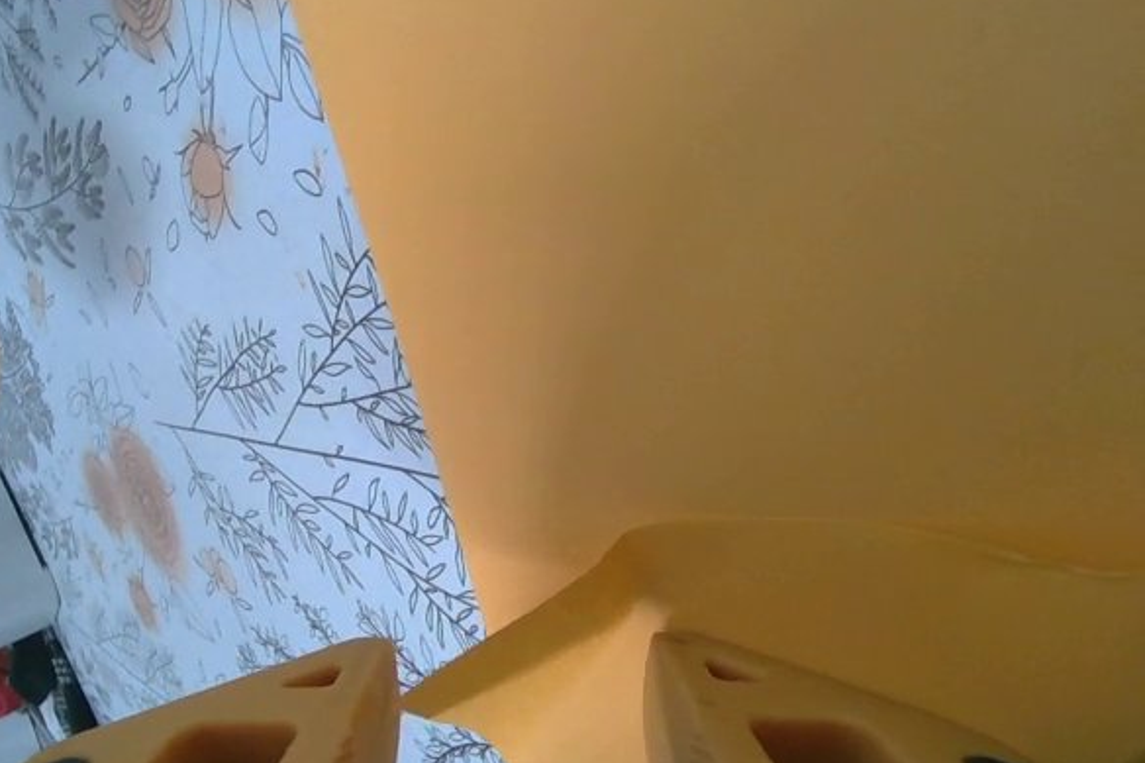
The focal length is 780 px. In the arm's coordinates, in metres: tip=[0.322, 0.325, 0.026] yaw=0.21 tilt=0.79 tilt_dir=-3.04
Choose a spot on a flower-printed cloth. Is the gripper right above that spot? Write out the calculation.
Flower-printed cloth: at (114, 159)
Going straight down, the gripper lands at: (524, 674)
Error right in the image ~ -0.132 m
Error up in the image ~ 0.053 m
Image right, in the arm's axes = (cos(yaw), sin(yaw)) = (cos(0.21), sin(0.21)) = (0.978, 0.208)
Image up, in the arm's axes = (-sin(yaw), cos(yaw)) = (-0.208, 0.978)
Move = error right * image right + error up * image up = -0.132 * (0.978, 0.208) + 0.053 * (-0.208, 0.978) = (-0.140, 0.024) m
Goal = tip + move = (0.322, 0.325) + (-0.140, 0.024) = (0.182, 0.349) m
Distance to move = sqrt((-0.140)**2 + 0.024**2) = 0.142 m
Lined up (within 0.02 m)? 0.142 >= 0.02, so no
